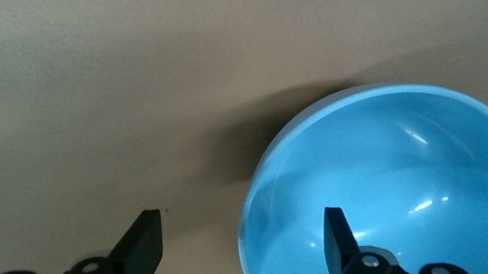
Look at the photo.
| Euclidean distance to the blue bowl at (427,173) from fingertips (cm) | 11.0 |
